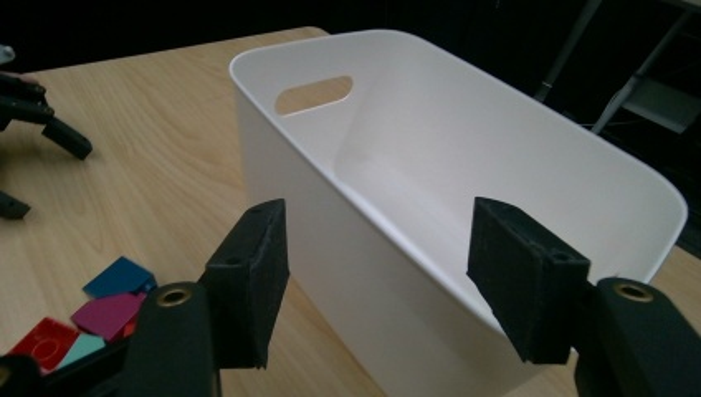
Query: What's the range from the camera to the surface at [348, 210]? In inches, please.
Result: 6.6 inches.
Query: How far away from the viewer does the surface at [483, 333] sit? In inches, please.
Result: 5.3 inches.
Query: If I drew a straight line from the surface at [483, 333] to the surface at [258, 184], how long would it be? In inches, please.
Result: 7.1 inches.
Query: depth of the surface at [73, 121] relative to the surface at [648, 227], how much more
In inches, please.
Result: 6.9 inches.
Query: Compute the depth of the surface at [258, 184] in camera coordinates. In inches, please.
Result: 10.2 inches.
